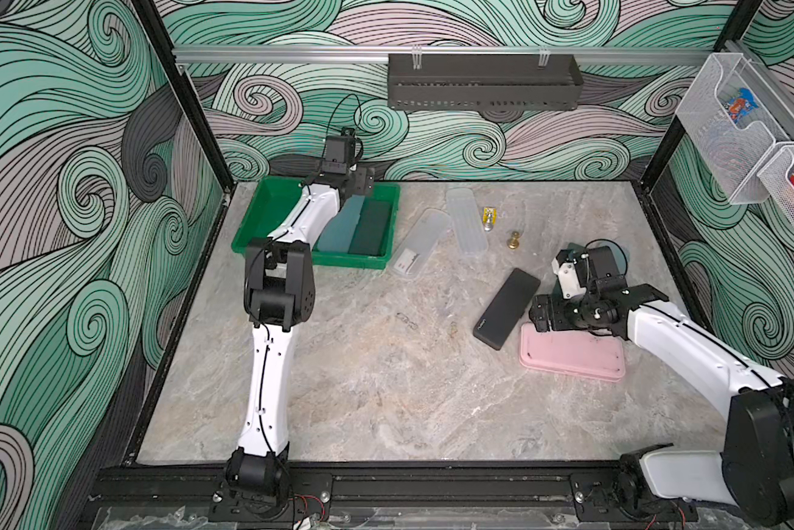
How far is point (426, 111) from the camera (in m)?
1.117
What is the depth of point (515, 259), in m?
1.075
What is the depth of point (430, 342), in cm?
93.5
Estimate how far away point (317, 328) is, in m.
0.958
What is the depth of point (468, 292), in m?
1.016
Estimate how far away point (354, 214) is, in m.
1.112
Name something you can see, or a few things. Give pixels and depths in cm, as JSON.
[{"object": "black pencil case", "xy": [502, 317], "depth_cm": 95.6}, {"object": "frosted clear pencil case", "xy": [425, 234], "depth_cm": 111.9}, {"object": "upright clear pencil case", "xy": [473, 237], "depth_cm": 110.7}, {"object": "yellow small bottle", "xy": [488, 215], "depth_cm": 110.1}]
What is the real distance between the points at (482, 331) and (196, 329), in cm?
61.7
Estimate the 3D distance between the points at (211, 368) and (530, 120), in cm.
92.8
